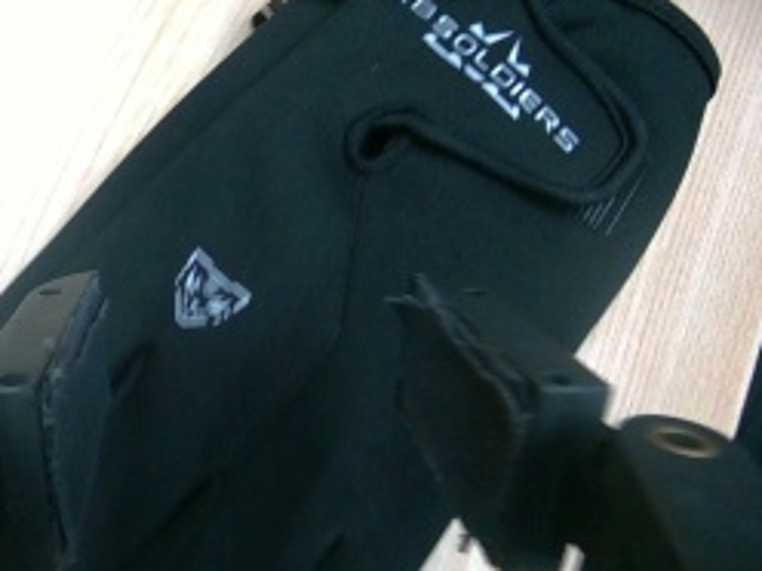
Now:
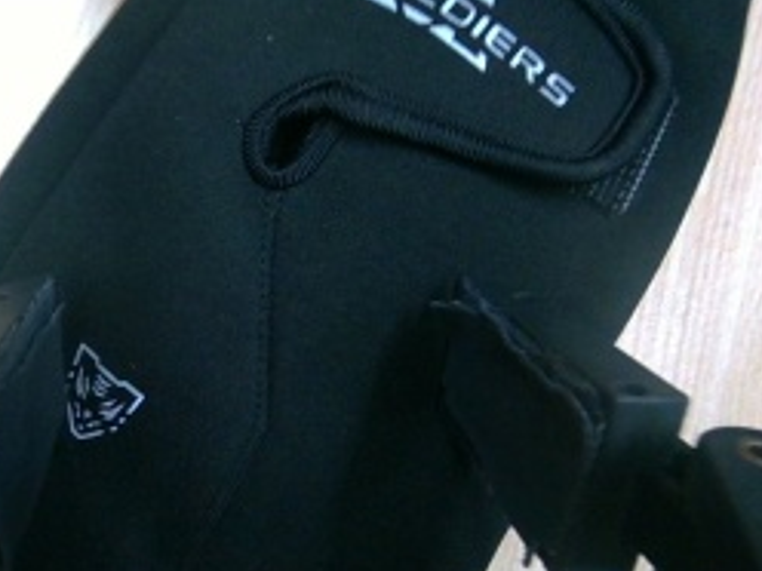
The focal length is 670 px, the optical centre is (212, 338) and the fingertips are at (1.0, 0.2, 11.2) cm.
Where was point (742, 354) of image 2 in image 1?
[683, 370]
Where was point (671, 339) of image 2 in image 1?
[630, 350]
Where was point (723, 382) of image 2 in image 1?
[666, 389]
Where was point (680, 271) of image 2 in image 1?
[642, 299]
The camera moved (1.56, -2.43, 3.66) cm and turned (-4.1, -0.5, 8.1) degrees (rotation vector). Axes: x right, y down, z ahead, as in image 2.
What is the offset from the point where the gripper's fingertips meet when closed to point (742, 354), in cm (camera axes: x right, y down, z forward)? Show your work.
Same point in image 1: (683, 370)
Lens distortion: small
Without the rotation = (683, 370) rotated by (4.1, 0.5, -8.1) degrees = (689, 255)
Shift in y = 255 - 354 = -99 px
Pixels from centre = 255 - 338 = -83 px
Depth = (focal length * move down - pixels from centre * move ahead) / shift = (670 * (-2.43) - (-83) * 3.66) / (-99) = (-1628.1 - (-303.78)) / (-99) = -1324.32 / (-99) = 13.4 cm
Right of the camera = (x - centre x) * depth / focal length = (742 - 212) * 13.4 / 670 = 10.6 cm
Down from the camera = (y - centre y) * depth / focal length = (354 - 338) * 13.4 / 670 = 0.3 cm
From the fingertips = (right, down, depth) - fingertips = (10.6, 0.3, 13.4) - (1.0, 0.2, 11.2) = (9.6, 0.1, 2.2) cm
Would the fingertips close on that exact spot? no
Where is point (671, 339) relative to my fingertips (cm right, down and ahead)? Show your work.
Same point in image 1: (630, 350)
Lens distortion: small
Without the rotation = (630, 350) rotated by (4.1, 0.5, -8.1) degrees = (634, 242)
Shift in y = 242 - 339 = -97 px
Pixels from centre = 242 - 338 = -96 px
Depth = (focal length * move down - pixels from centre * move ahead) / shift = (670 * (-2.43) - (-96) * 3.66) / (-97) = (-1628.1 - (-351.36)) / (-97) = -1276.74 / (-97) = 13.2 cm
Right of the camera = (x - centre x) * depth / focal length = (671 - 212) * 13.2 / 670 = 9.0 cm
Down from the camera = (y - centre y) * depth / focal length = (339 - 338) * 13.2 / 670 = 0.0 cm
From the fingertips = (right, down, depth) - fingertips = (9.0, 0.0, 13.2) - (1.0, 0.2, 11.2) = (8.0, -0.2, 2.0) cm
Would the fingertips close on that exact spot? no
